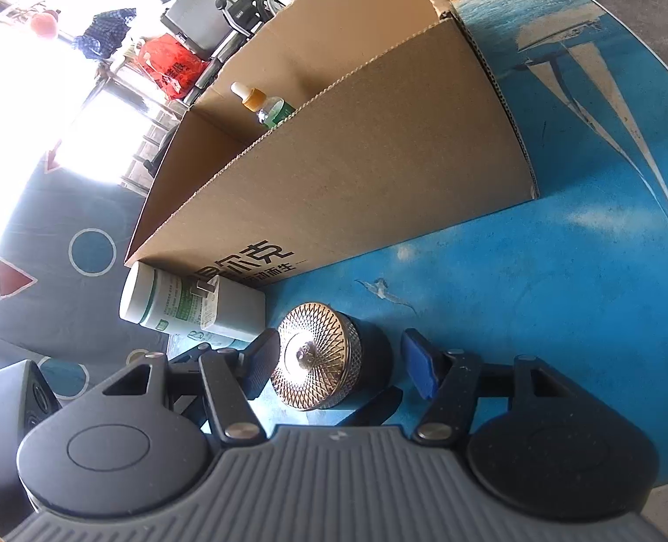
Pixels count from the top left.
Ranking the white bottle at pixel <167, 297> and the surface at <374, 225> by distance from the camera, which comes out farther? Use a full sentence. Between the white bottle at pixel <167, 297> and the surface at <374, 225>, the more distant from the lens is the white bottle at pixel <167, 297>.
Ranking the surface at <326, 170> and the surface at <163, 263> by distance from the camera, which comes out farther? Use a full sentence. Between the surface at <326, 170> and the surface at <163, 263>, the more distant from the lens is the surface at <163, 263>.
Ranking the surface at <491, 118> and the surface at <530, 329> by distance from the camera, which comes out farther? Use a full sentence. Between the surface at <491, 118> and the surface at <530, 329>, the more distant from the lens is the surface at <530, 329>.
Ranking the surface at <500, 341> and the surface at <58, 277> by distance from the camera, which comes out farther? Use a full sentence. Between the surface at <500, 341> and the surface at <58, 277>, the more distant from the lens is the surface at <58, 277>.
